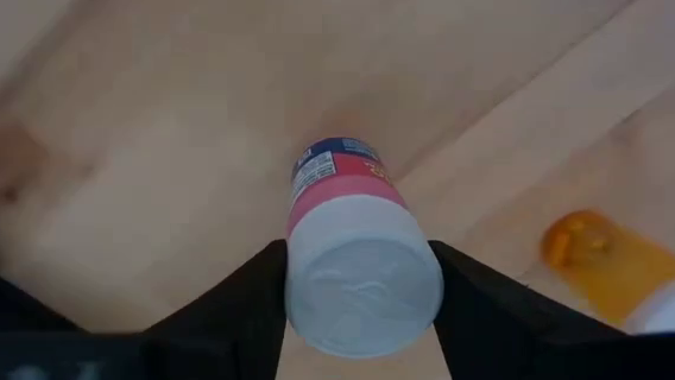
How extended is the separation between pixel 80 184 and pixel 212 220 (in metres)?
0.060

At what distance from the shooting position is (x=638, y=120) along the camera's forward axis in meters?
0.190

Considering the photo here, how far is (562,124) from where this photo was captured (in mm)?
185

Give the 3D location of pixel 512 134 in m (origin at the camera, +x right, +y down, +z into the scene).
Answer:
(0.083, -0.026, 0.185)

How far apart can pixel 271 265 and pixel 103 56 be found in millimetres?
122

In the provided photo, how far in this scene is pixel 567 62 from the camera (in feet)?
0.568

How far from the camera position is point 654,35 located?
0.568ft

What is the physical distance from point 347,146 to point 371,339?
0.072m

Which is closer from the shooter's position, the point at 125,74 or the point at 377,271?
the point at 377,271

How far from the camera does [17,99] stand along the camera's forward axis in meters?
0.150

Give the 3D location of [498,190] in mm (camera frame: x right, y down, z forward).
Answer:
(81, 0, 196)

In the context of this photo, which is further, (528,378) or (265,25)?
(265,25)

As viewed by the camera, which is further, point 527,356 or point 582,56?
point 582,56

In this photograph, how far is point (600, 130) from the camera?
7.45 inches

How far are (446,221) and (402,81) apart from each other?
0.251ft

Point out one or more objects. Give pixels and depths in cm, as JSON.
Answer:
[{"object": "pink-labelled bottle", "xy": [352, 255], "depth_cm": 8.5}, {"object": "orange bottle", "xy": [607, 267], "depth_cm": 16.9}]

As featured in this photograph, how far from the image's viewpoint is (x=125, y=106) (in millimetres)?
157

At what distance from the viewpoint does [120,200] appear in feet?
0.569
